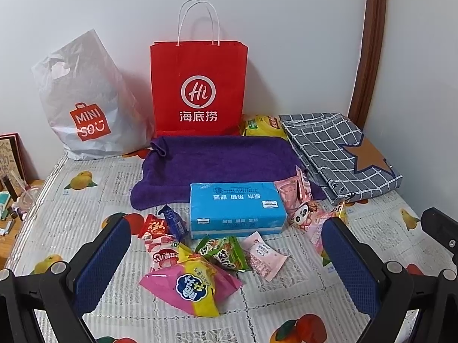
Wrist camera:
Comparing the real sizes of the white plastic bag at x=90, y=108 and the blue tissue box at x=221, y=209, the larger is the white plastic bag.
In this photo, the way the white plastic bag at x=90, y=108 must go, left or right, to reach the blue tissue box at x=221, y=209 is right.
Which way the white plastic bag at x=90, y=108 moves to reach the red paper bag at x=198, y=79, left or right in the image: right.
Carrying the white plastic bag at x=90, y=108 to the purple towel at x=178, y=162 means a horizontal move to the right in the frame.
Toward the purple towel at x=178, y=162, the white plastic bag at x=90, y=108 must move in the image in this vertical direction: down.
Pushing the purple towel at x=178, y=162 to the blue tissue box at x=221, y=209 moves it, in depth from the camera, closer
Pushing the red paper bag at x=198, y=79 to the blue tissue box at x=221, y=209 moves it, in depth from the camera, closer
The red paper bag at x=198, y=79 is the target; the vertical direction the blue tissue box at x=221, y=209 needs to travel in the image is up.
